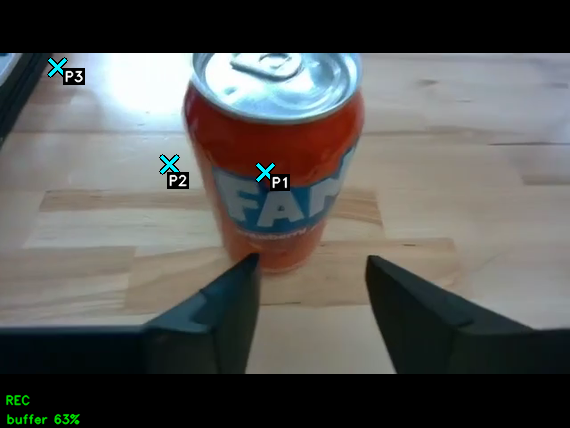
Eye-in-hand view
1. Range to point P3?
Measured from the camera, point P3 is 26.6 centimeters away.
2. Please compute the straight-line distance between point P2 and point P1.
In the real scene, point P2 and point P1 are separated by 15.4 centimeters, point to point.
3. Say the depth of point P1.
Point P1 has a depth from the camera of 9.3 centimeters.
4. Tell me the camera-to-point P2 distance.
Seen from the camera, point P2 lies at a depth of 22.0 centimeters.
